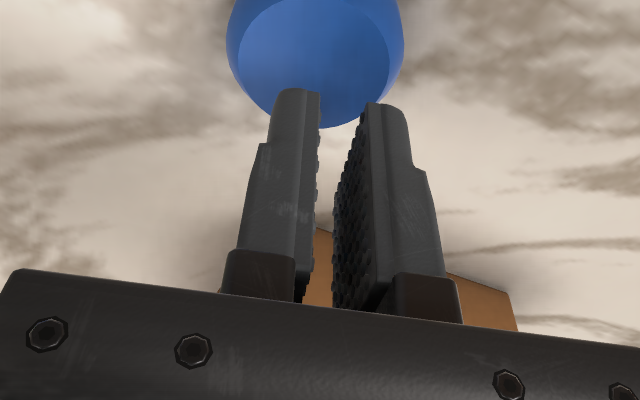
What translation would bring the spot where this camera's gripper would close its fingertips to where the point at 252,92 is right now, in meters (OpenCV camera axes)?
(-0.022, -0.019, 0.010)

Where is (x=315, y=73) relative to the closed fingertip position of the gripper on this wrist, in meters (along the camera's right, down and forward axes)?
(-0.003, -0.023, 0.005)

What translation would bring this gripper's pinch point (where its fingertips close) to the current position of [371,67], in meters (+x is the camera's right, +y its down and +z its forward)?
(0.012, -0.024, 0.003)

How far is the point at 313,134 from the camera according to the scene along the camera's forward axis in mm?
105

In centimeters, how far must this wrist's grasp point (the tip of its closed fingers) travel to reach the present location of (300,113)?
2.5

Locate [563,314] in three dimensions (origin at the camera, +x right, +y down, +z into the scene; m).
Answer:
(0.140, 0.066, 0.274)

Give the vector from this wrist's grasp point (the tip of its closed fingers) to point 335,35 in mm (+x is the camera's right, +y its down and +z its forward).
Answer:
(2, -30, -4)

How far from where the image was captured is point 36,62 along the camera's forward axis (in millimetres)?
161

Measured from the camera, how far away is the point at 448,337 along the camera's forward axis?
69 mm

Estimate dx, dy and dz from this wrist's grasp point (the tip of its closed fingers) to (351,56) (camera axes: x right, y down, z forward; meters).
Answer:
(0.006, -0.026, 0.001)

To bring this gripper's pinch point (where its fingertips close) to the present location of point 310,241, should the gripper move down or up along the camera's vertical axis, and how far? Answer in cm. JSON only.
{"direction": "down", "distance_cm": 2.1}

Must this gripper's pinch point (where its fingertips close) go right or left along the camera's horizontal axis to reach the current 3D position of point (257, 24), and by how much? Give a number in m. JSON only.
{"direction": "left", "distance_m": 0.019}

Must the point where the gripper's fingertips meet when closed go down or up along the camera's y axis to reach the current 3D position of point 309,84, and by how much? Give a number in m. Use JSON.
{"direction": "up", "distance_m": 0.020}

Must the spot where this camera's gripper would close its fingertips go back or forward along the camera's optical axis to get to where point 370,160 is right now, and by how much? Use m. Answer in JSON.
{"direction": "back", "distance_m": 0.028}

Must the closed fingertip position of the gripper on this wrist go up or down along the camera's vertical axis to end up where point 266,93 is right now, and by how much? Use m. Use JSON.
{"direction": "up", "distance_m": 0.018}

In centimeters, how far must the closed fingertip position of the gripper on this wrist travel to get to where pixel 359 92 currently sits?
2.2

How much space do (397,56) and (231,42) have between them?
0.05 meters

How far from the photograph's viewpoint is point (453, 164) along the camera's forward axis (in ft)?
0.62

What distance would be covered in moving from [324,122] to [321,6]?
3.7cm
